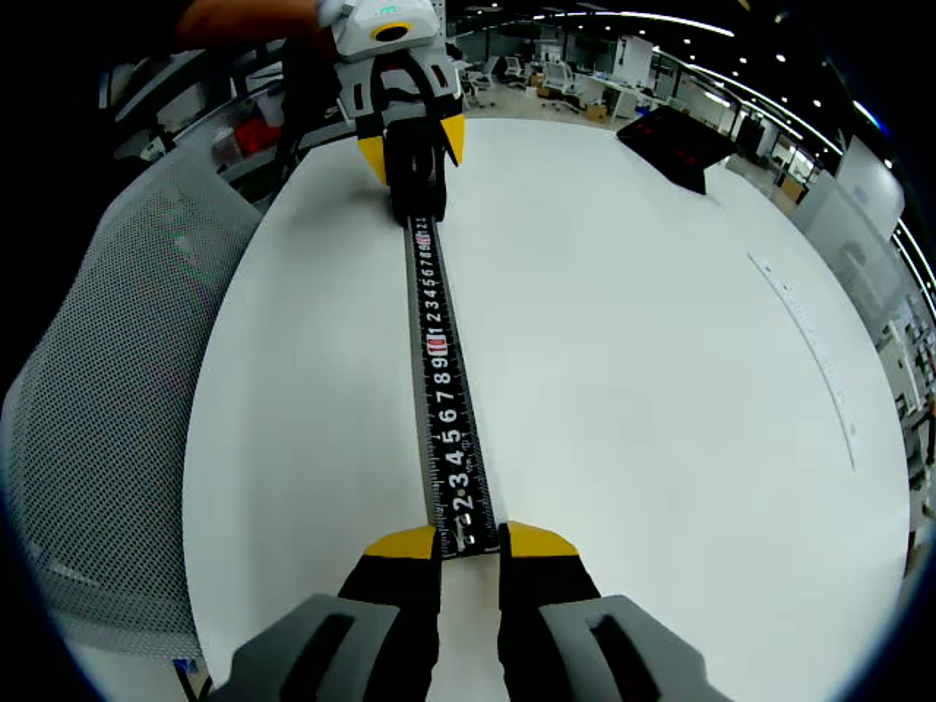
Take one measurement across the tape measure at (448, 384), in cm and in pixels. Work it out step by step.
Actual size ≈ 2.6 cm
Edge pixels: (417, 391), (467, 381)
Size in pixels = √((467 - 417)² + (391 - 381)²) = 51 px
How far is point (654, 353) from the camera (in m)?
0.169
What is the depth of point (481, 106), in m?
2.592
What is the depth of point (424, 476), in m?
0.135
